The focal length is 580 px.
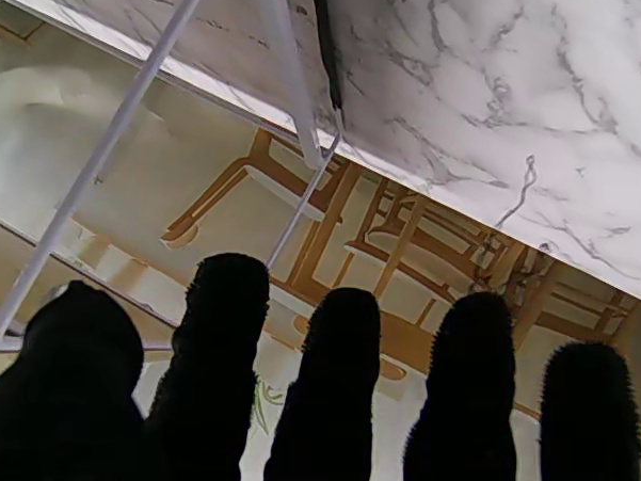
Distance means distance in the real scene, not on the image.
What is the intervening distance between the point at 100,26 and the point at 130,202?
0.306 metres

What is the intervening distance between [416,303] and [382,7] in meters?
0.518

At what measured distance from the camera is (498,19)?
8.51 inches

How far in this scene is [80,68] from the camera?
782mm

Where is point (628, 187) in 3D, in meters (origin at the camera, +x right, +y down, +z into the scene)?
(0.143, -0.024, 0.283)

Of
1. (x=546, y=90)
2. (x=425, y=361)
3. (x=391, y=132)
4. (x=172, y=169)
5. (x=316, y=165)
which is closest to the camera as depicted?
(x=546, y=90)

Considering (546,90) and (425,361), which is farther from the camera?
(425,361)

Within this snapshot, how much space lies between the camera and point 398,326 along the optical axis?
0.713 metres

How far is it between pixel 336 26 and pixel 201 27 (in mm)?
126

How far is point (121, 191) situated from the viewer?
75.6 cm

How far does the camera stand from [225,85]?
45.9 centimetres

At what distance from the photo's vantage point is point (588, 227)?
0.354 metres

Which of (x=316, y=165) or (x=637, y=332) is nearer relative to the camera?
(x=316, y=165)

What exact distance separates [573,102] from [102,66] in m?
0.698

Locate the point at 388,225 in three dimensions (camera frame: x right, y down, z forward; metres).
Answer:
(0.084, -0.018, 0.748)

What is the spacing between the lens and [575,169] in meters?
0.292

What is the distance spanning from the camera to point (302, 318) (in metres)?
0.712

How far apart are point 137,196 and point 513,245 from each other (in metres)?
0.490

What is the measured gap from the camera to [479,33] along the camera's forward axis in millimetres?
230

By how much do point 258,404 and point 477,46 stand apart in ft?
1.635

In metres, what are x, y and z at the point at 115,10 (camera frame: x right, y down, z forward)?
(-0.151, -0.168, 0.425)

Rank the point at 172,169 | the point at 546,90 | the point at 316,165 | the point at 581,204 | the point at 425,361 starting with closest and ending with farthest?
the point at 546,90
the point at 581,204
the point at 316,165
the point at 425,361
the point at 172,169

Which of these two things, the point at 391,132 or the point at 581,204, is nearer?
the point at 581,204
